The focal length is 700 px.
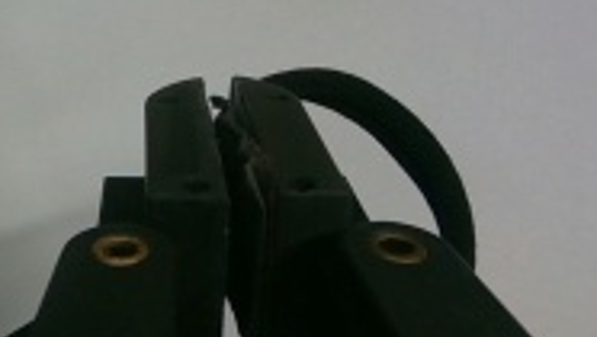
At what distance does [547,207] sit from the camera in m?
0.29

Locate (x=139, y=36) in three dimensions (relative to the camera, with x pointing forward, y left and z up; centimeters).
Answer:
(27.6, 6.4, 5.4)

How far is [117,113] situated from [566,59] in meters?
0.21

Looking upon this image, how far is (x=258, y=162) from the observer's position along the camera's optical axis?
0.09 meters

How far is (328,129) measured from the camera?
279 mm

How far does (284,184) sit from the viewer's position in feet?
0.27

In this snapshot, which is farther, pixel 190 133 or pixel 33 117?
pixel 33 117

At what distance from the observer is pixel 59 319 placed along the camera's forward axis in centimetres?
6.0

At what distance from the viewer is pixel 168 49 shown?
0.909 feet

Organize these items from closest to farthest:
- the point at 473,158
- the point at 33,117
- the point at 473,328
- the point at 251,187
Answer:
1. the point at 473,328
2. the point at 251,187
3. the point at 33,117
4. the point at 473,158

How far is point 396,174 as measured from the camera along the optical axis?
10.86 inches

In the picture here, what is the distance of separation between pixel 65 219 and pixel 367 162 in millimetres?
116

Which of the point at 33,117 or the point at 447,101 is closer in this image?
the point at 33,117

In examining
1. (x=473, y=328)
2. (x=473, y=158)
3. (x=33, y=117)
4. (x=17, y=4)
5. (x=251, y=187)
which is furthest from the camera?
(x=473, y=158)

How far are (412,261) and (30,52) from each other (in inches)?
8.61

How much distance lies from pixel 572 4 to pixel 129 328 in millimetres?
354

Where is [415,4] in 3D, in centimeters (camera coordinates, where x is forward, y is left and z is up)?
(33.6, -5.3, 7.6)

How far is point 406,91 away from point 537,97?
6.0 cm

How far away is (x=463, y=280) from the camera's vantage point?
0.244ft

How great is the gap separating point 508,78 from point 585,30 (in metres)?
0.06

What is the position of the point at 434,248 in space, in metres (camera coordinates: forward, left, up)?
(0.079, -0.014, -0.008)

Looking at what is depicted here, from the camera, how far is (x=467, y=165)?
0.950ft

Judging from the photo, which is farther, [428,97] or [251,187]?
[428,97]
